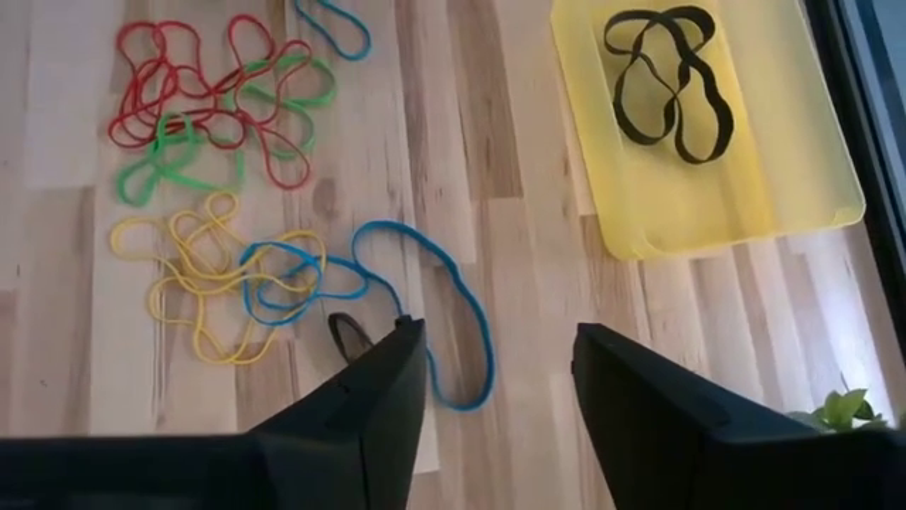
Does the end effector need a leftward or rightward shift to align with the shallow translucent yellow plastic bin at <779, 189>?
Right for the shallow translucent yellow plastic bin at <779, 189>.
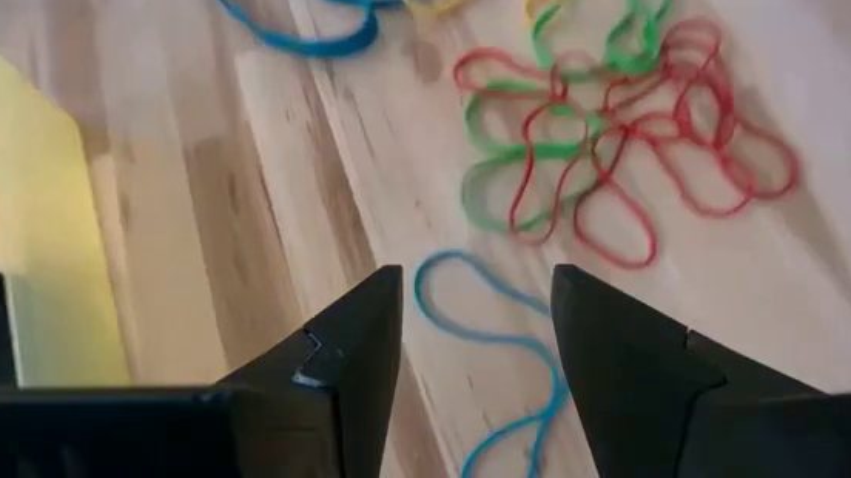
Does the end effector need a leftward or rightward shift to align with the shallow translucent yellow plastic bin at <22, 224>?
Left for the shallow translucent yellow plastic bin at <22, 224>.
